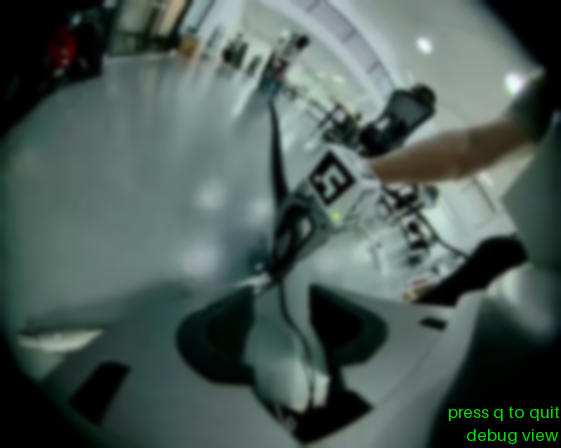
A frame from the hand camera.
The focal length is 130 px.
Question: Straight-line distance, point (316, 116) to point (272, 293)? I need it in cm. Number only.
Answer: 664.3

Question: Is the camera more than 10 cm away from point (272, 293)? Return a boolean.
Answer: True

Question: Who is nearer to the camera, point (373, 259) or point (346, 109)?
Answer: point (373, 259)

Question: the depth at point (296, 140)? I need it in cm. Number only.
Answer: 102.4

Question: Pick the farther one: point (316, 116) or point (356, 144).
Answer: point (316, 116)

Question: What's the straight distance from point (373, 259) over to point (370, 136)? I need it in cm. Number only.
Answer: 108.4

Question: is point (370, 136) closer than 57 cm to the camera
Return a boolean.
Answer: False

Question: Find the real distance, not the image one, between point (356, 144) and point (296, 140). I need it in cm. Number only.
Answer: 451.7

